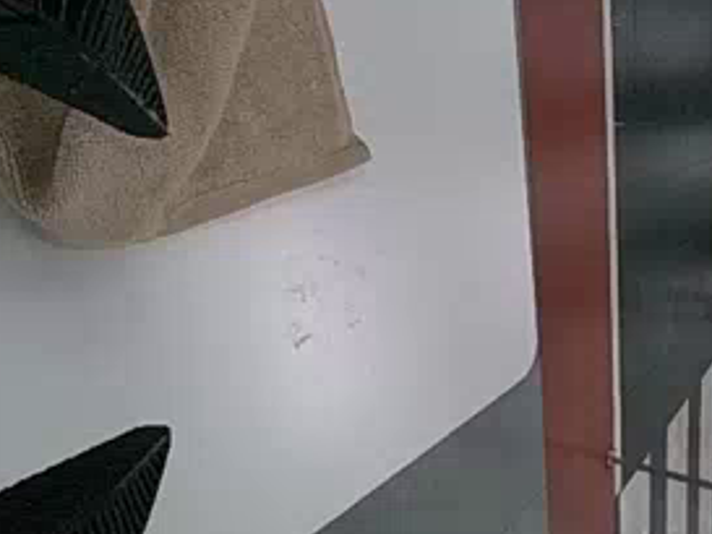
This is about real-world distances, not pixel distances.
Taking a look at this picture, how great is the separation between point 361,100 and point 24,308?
0.851 feet

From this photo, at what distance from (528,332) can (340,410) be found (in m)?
0.282

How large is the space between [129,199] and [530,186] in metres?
2.133

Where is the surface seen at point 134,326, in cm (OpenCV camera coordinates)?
(-11.8, 3.2, 30.9)

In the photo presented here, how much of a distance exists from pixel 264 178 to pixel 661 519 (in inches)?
181.53

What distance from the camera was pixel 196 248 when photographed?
0.333m

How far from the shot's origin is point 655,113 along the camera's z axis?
332.7 cm

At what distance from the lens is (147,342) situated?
0.314m

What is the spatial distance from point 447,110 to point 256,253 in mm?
234

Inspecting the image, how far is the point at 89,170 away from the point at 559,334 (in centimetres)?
249.9

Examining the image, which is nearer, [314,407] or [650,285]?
[314,407]

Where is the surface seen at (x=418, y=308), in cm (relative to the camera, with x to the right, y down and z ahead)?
(5.3, 3.5, 47.3)

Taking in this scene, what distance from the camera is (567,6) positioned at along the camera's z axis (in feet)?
7.883

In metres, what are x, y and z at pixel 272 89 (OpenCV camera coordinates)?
(-0.051, -0.110, 0.359)

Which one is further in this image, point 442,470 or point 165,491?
point 442,470

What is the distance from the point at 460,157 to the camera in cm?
50.9

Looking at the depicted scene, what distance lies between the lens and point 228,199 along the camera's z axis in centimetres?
34.0

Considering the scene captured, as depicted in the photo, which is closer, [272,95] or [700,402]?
[272,95]

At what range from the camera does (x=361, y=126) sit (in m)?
0.422

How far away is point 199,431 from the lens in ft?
1.100

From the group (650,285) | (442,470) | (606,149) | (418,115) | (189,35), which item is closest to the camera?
(189,35)

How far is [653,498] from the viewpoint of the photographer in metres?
3.733

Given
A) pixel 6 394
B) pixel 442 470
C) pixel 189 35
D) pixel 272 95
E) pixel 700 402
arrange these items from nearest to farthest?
pixel 6 394 < pixel 189 35 < pixel 272 95 < pixel 442 470 < pixel 700 402
